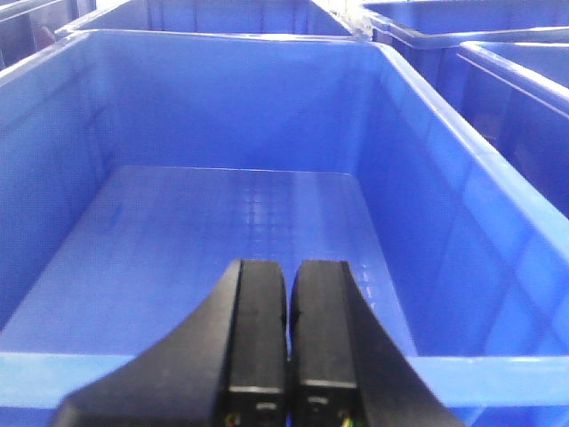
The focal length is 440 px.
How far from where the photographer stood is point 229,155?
0.522 metres

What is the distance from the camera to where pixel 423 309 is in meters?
0.306

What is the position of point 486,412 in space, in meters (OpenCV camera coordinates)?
(0.059, 0.061, 0.123)

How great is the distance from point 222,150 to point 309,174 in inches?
4.24

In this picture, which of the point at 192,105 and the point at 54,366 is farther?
the point at 192,105

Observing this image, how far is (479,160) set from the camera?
242mm

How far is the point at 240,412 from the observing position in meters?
0.075

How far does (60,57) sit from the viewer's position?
0.388 m

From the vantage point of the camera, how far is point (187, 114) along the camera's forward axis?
0.497 metres

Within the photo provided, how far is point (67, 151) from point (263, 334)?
372 millimetres

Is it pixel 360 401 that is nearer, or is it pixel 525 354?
pixel 360 401

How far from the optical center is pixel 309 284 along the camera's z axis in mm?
101

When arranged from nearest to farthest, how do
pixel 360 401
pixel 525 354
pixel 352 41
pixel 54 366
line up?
1. pixel 360 401
2. pixel 54 366
3. pixel 525 354
4. pixel 352 41

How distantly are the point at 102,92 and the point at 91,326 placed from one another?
0.255 metres

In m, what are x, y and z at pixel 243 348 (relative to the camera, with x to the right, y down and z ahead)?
(-0.006, 0.029, 0.084)

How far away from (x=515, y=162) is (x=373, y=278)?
0.186 m

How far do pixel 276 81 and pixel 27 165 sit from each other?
0.847 feet

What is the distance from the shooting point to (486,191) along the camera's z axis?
0.233 meters

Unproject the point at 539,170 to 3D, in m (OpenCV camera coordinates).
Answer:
(0.232, -0.020, 0.392)

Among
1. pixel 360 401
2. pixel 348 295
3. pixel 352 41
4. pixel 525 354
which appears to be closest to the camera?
pixel 360 401

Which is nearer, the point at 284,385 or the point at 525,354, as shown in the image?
the point at 284,385

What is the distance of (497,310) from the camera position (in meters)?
0.218

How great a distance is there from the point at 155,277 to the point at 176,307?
0.041m
